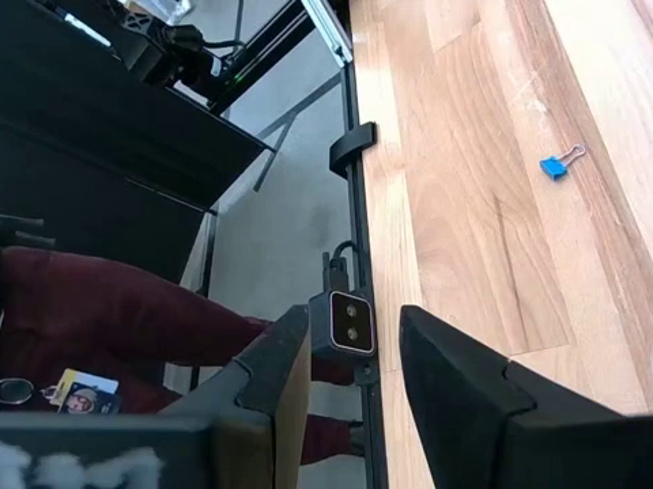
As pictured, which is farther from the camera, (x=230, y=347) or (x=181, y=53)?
(x=230, y=347)

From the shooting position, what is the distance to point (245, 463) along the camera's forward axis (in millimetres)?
45

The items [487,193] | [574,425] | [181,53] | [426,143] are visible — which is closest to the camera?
[574,425]

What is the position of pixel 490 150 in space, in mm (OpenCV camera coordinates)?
(121, -70, 330)

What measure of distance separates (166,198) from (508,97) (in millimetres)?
2165

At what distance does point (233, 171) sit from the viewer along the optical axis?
2300 mm

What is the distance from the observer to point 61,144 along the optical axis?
6.117 ft

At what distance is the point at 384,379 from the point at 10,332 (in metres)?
0.615

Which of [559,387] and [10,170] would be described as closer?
[559,387]

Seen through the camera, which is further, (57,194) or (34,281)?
(57,194)

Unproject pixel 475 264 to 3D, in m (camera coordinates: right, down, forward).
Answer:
(0.103, 0.014, 0.309)

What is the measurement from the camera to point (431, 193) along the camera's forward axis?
1.168ft

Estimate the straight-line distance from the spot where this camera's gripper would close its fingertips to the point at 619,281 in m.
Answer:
0.205

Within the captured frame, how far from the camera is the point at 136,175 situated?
2.145m

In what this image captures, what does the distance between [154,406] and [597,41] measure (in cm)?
79.3

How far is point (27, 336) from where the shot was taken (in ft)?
2.160

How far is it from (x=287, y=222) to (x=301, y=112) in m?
0.580

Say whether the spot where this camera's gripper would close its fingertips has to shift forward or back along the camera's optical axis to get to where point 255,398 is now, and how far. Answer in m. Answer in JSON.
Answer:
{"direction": "back", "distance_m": 0.049}

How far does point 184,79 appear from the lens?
65.1cm

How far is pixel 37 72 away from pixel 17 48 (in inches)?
4.06

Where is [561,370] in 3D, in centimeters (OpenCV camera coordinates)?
(13.2, 7.1, 25.0)

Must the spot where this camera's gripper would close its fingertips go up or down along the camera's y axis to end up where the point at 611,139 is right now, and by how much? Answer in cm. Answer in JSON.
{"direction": "up", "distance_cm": 8.3}

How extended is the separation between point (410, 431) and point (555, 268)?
143 mm

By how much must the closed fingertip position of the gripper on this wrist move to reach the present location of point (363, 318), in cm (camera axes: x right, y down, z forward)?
(2.2, 3.8, 22.9)

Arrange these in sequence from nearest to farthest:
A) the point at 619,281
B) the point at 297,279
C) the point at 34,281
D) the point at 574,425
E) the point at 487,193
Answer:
the point at 574,425
the point at 619,281
the point at 487,193
the point at 34,281
the point at 297,279

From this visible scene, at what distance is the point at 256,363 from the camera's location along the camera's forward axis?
7.2 cm

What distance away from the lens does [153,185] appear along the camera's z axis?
7.313ft
